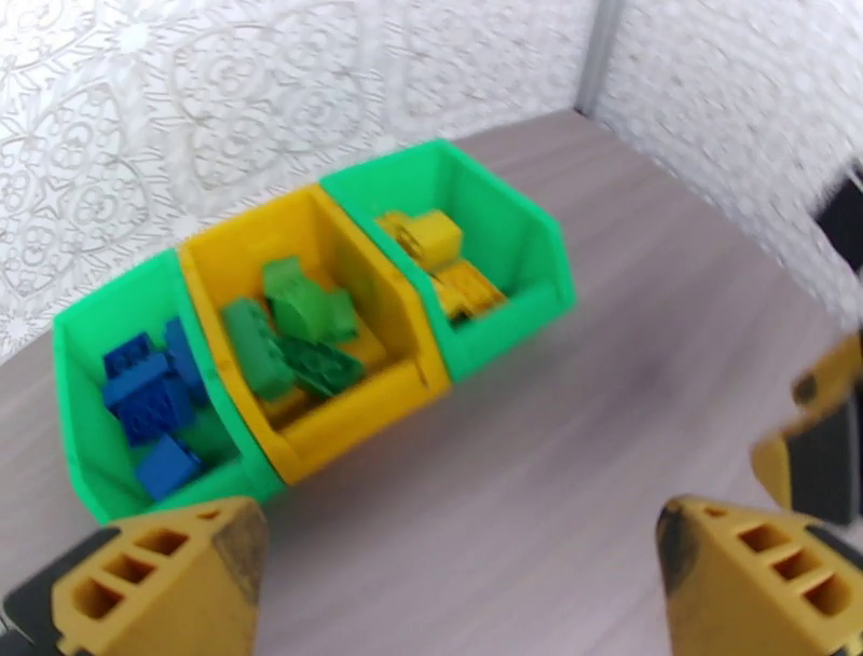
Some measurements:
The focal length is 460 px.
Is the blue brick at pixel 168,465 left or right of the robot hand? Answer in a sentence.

From the hand's current position, the blue brick at pixel 168,465 is to the left.

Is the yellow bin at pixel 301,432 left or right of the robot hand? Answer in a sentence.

From the hand's current position, the yellow bin at pixel 301,432 is to the left.

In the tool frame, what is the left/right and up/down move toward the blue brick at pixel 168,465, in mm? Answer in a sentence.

To line the gripper up with the blue brick at pixel 168,465 in its own frame, it should move 176 millimeters to the left and 102 millimeters down.

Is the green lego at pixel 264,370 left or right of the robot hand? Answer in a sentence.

From the hand's current position, the green lego at pixel 264,370 is to the left.

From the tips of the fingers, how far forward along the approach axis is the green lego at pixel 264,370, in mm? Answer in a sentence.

Along where the gripper points, the separation between its tips and the green lego at pixel 264,370 is 148 millimeters.

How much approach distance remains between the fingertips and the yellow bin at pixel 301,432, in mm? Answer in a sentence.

To be level with the yellow bin at pixel 301,432, the gripper must still advance 122 millimeters.

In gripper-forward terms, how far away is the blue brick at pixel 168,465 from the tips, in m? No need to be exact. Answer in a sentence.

For the fingertips to be even with the blue brick at pixel 168,465, the arm must advance 0.10 meters.

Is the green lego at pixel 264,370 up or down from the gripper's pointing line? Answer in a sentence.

For pointing at the green lego at pixel 264,370, the required vertical shift in the gripper's own frame is down.

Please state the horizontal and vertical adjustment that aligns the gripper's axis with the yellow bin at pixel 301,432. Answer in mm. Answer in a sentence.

The sideways and vertical offset from the gripper's axis to the yellow bin at pixel 301,432 is 86 millimeters to the left and 84 millimeters down.

